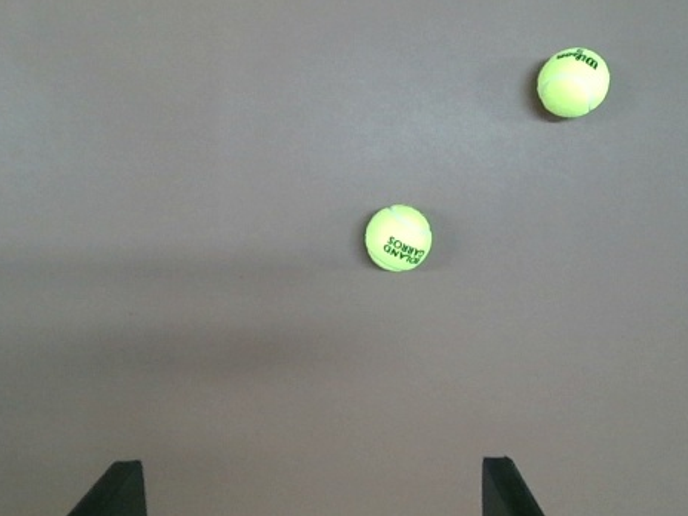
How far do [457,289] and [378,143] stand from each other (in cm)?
18.3

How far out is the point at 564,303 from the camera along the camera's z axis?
2.099ft

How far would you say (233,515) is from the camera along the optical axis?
2.218ft

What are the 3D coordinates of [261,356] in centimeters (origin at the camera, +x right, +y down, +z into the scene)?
(-9.3, 11.1, 64.9)

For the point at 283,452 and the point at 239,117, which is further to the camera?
the point at 283,452

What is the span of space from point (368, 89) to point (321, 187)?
4.53 inches

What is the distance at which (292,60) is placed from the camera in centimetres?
60.4

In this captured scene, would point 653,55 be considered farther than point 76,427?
No

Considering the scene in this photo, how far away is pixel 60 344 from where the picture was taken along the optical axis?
2.124 ft

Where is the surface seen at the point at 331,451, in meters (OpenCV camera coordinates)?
(-0.015, 0.225, 0.665)

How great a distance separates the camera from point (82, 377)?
2.142 ft

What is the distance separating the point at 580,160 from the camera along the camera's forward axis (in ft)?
2.030

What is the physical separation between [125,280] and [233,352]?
143mm

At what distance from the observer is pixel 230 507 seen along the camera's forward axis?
0.675m

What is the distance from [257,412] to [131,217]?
26.0 cm

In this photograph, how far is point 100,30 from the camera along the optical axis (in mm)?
600

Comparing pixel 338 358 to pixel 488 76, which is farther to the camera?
pixel 338 358

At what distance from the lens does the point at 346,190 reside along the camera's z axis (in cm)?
62.3

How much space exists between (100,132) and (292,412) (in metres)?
0.374

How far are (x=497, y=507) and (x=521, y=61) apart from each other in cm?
56.1

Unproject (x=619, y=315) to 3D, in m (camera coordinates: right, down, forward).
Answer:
(0.311, 0.065, 0.641)
